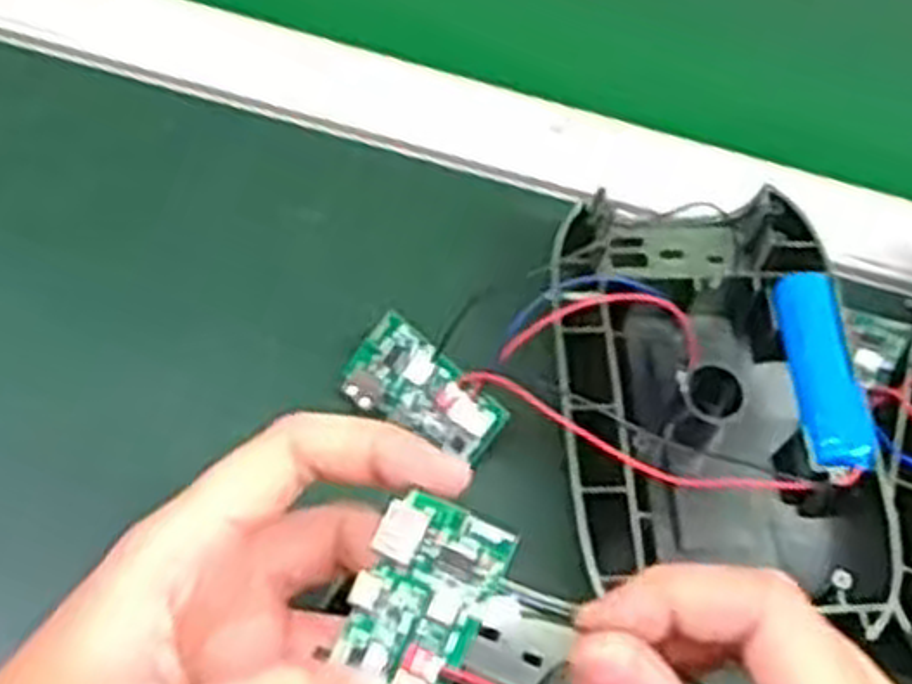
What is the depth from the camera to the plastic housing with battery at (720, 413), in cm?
42.2
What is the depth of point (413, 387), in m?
0.422
